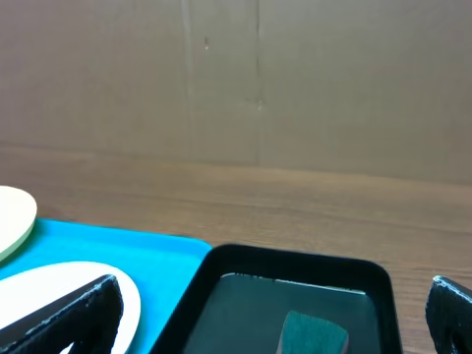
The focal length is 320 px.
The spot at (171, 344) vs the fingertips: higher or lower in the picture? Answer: The spot at (171, 344) is lower in the picture.
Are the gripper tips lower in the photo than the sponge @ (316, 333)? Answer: No.
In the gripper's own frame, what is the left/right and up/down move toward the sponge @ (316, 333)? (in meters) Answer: Move the gripper 0.035 meters right and 0.157 meters down.
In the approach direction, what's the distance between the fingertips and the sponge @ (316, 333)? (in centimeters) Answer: 11.4 centimeters ahead.
